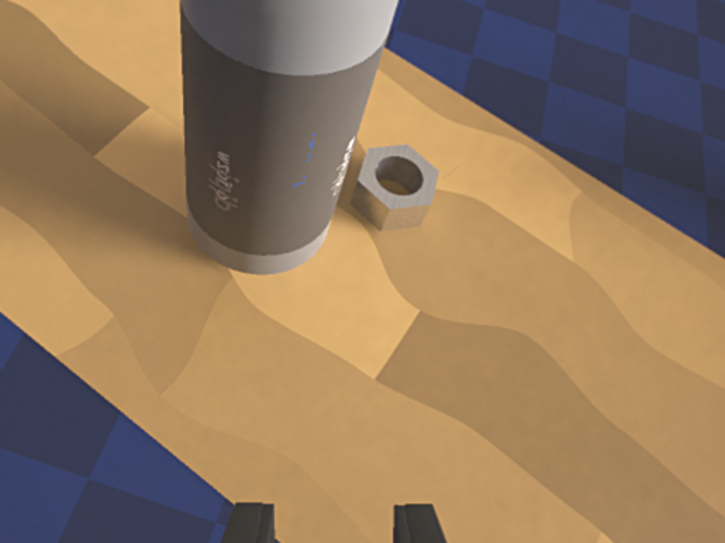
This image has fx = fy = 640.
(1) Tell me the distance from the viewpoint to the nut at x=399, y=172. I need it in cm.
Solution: 28 cm
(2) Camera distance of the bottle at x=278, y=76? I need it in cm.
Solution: 16 cm
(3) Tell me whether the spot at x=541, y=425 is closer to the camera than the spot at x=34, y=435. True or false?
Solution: False
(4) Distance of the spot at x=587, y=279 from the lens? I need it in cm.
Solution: 29 cm
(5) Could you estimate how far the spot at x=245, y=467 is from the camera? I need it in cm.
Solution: 21 cm
